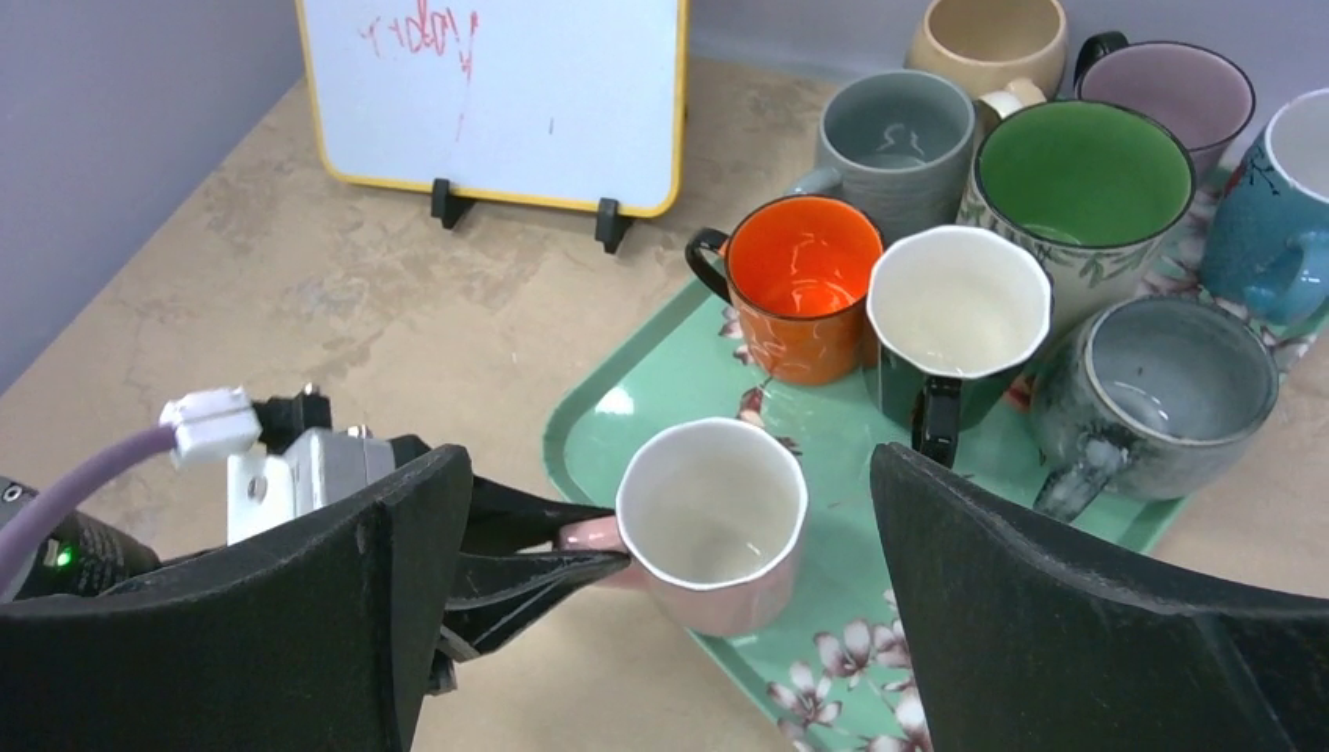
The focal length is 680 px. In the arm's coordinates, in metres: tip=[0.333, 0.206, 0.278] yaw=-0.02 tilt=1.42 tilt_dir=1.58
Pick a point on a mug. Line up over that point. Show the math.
Mug: at (707, 517)
Going straight down, the gripper lands at: (752, 611)
Error right in the picture ≈ -0.022 m
Error up in the picture ≈ 0.052 m
Picture right, in the arm's axes = (cos(yaw), sin(yaw)) = (cos(-0.02), sin(-0.02)) = (1.000, -0.020)
Picture up, in the arm's axes = (-sin(yaw), cos(yaw)) = (0.020, 1.000)
Move = error right × picture right + error up × picture up = -0.022 × (1.000, -0.020) + 0.052 × (0.020, 1.000) = (-0.021, 0.052) m
Target = tip + move = (0.333, 0.206) + (-0.021, 0.052) = (0.312, 0.258) m
Distance to move = √((-0.021)² + 0.052²) = 0.056 m
Lined up already (within 0.02 m)? 0.056 ≥ 0.02, so no
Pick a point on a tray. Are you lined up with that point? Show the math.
Tray: at (818, 666)
Going straight down, the gripper lands at: (752, 611)
Error right in the picture ≈ 0.024 m
Error up in the picture ≈ -0.012 m
Picture right, in the arm's axes = (cos(yaw), sin(yaw)) = (cos(-0.02), sin(-0.02)) = (1.000, -0.020)
Picture up, in the arm's axes = (-sin(yaw), cos(yaw)) = (0.020, 1.000)
Move = error right × picture right + error up × picture up = 0.024 × (1.000, -0.020) + (-0.012) × (0.020, 1.000) = (0.024, -0.012) m
Target = tip + move = (0.333, 0.206) + (0.024, -0.012) = (0.357, 0.194) m
Distance to move = √(0.024² + (-0.012)²) = 0.027 m
Lined up (within 0.02 m)? 0.027 ≥ 0.02, so no
